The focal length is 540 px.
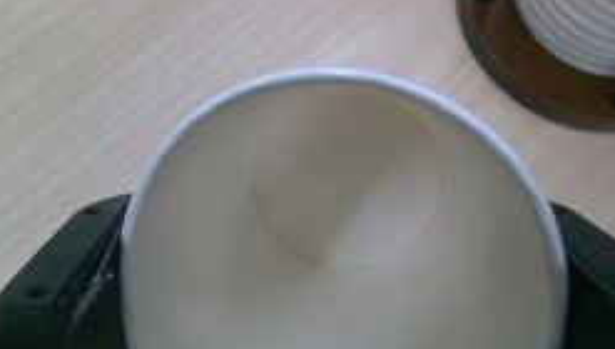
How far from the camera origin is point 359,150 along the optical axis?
123 millimetres

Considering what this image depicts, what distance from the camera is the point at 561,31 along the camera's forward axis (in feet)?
0.648

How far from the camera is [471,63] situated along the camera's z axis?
21.7 centimetres

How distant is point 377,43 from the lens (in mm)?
217

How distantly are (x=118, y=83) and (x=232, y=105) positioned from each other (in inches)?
5.52

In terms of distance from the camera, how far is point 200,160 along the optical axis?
92mm

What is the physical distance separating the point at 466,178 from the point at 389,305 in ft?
0.108

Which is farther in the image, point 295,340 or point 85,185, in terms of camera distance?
point 85,185

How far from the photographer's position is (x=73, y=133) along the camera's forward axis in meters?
0.198

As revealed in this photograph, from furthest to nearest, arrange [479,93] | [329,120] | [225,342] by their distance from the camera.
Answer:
[479,93] > [329,120] > [225,342]

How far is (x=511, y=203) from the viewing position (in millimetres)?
86

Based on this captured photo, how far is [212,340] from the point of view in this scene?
9.6 cm

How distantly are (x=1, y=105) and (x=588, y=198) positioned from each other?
0.223m

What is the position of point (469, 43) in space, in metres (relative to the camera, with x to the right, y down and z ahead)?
(0.062, -0.050, 0.216)

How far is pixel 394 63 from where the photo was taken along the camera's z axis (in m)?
0.215

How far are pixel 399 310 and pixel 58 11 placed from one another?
0.180 m

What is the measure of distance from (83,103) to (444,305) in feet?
0.517

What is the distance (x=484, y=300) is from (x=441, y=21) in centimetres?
15.3

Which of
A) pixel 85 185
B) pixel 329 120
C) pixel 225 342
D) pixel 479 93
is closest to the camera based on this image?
pixel 225 342

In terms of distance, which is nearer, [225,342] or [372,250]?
[225,342]

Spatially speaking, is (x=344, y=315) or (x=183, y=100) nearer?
(x=344, y=315)

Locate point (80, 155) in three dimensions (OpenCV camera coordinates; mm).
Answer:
(-85, -7, 196)

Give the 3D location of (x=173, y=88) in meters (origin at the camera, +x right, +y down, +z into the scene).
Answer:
(-0.052, -0.033, 0.206)
